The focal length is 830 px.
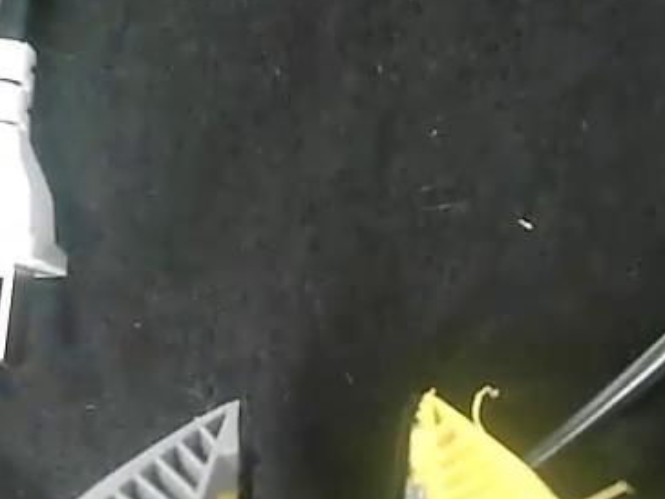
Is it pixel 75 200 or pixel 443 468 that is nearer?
pixel 443 468

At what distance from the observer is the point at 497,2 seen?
0.131 metres

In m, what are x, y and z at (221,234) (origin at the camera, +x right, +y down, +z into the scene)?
(-0.018, -0.002, 0.136)

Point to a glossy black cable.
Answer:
(660, 355)

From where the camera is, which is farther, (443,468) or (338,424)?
(338,424)

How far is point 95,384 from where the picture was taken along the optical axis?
0.453ft

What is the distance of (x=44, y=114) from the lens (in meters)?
0.143

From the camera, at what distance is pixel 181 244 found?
0.450ft

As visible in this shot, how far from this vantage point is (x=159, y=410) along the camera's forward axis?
13.6 cm

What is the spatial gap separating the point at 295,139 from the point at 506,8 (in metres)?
0.038

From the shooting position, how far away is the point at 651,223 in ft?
0.410

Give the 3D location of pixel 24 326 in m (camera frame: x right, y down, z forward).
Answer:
(-0.050, 0.012, 0.134)

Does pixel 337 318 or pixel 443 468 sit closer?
pixel 443 468

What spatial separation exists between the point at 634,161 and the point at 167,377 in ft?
0.265

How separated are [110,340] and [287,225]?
0.036 meters

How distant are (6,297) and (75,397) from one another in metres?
0.021

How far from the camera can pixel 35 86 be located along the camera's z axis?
0.469 feet

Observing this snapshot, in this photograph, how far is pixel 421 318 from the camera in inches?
5.10
